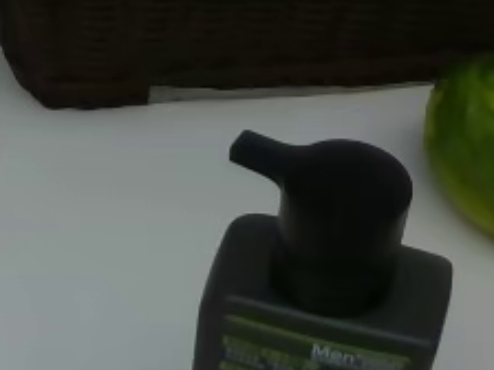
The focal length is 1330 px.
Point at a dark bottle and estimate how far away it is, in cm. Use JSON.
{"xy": [320, 309], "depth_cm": 34.6}
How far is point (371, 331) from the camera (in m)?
0.343
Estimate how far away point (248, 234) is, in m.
0.366
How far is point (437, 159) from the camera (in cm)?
49.9
